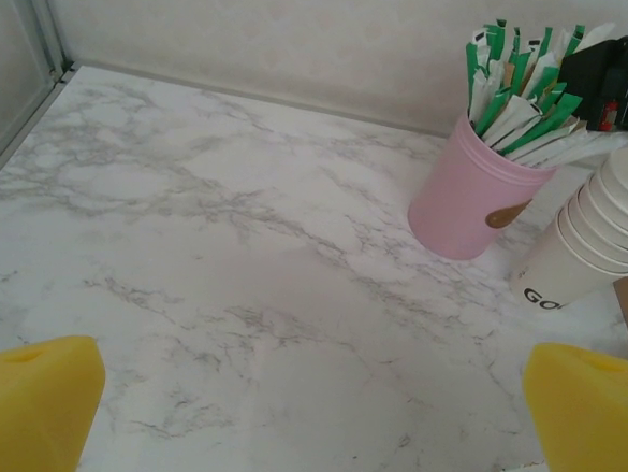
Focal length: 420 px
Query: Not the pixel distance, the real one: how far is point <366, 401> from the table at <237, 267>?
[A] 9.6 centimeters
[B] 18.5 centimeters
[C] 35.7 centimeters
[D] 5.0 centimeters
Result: [B]
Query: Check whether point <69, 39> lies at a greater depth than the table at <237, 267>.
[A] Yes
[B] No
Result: [A]
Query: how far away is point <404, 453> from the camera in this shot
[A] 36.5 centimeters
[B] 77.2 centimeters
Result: [A]
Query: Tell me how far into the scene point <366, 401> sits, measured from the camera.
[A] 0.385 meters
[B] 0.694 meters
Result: [A]
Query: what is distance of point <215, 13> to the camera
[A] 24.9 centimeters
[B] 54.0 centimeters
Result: [B]
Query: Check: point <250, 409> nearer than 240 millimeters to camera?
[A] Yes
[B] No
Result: [B]
